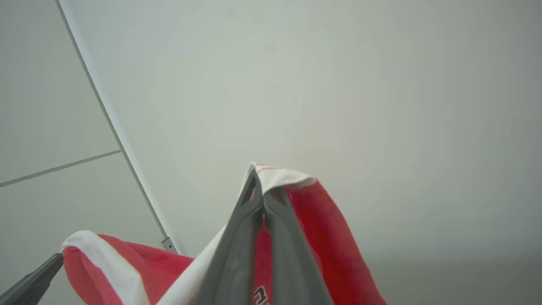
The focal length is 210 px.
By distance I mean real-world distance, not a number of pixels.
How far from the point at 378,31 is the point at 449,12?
99 millimetres

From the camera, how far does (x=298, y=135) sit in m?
0.451

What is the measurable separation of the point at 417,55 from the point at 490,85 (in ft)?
0.388

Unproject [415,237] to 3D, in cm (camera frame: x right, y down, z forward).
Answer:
(30.2, 17.8, 42.2)

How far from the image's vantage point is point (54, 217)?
0.583 m

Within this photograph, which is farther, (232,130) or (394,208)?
(232,130)

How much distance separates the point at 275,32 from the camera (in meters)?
0.400

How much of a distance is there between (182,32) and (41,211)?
0.642m

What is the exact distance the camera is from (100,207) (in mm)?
667

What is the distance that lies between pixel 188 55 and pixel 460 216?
665 millimetres

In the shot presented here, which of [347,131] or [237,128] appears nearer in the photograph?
[347,131]

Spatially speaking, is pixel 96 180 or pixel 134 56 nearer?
pixel 134 56

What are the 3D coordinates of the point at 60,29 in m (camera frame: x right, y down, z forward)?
(-0.658, -0.384, 0.605)

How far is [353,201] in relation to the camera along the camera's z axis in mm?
451

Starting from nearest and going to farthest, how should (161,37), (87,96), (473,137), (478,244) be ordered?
1. (473,137)
2. (478,244)
3. (161,37)
4. (87,96)

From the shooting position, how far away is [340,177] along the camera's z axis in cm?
44.3

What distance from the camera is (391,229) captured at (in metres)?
0.438

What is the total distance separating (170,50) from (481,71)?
621 millimetres

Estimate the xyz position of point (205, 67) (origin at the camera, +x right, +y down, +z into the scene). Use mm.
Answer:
(-153, -199, 485)

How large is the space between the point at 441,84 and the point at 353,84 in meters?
0.136

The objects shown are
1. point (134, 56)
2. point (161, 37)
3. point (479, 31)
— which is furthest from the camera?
point (134, 56)

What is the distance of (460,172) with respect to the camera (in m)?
0.353

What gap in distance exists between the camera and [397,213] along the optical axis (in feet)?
1.379
